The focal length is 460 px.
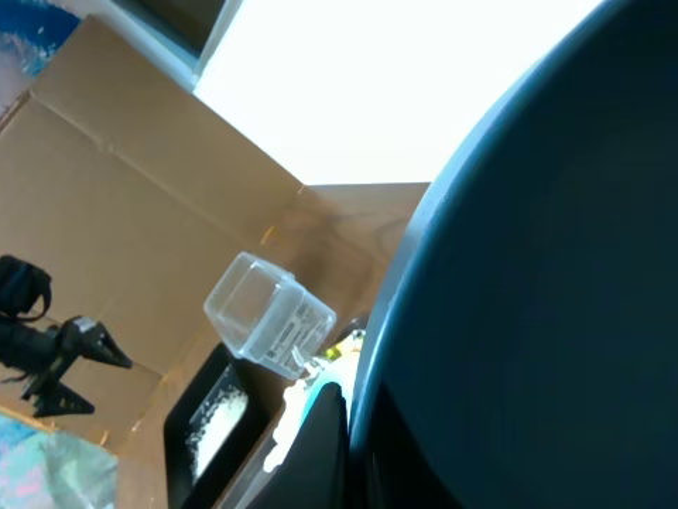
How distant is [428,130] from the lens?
0.574m

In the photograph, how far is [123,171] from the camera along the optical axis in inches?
42.18

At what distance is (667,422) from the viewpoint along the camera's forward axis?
0.133 m

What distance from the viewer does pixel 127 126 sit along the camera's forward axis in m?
1.065

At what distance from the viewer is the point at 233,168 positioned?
1.167 m

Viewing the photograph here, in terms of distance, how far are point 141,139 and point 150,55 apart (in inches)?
7.63

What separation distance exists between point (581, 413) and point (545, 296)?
38mm

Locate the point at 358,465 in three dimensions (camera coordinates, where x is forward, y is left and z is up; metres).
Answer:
(0.068, -0.003, -0.031)

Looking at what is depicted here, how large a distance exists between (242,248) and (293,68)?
23.96 inches

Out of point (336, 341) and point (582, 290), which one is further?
point (336, 341)

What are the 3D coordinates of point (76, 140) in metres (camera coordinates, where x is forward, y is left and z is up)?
(1.030, 0.589, 0.256)

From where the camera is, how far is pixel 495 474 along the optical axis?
0.123m

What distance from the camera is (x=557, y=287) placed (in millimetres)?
117

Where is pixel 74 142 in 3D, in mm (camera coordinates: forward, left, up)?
(1028, 594, 252)

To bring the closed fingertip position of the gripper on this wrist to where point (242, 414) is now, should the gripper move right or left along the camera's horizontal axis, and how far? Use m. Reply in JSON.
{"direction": "left", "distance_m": 0.145}

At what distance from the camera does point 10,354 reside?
23.62 inches

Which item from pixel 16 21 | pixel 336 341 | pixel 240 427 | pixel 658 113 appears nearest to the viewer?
pixel 658 113

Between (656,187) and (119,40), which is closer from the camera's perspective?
(656,187)

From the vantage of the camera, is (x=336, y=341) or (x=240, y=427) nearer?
(x=336, y=341)

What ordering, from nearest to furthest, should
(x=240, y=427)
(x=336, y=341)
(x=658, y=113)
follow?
(x=658, y=113), (x=336, y=341), (x=240, y=427)

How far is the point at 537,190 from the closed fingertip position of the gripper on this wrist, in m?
0.069

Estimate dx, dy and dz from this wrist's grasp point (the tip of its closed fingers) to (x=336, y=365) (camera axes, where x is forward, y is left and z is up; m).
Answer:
(0.438, 0.003, -0.094)

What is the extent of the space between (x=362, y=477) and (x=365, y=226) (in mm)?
720

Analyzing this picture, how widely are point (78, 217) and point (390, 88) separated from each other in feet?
2.731

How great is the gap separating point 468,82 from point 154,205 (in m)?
0.874

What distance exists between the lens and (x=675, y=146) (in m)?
0.114

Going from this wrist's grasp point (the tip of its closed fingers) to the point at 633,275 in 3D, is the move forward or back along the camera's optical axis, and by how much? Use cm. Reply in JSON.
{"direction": "forward", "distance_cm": 2.7}
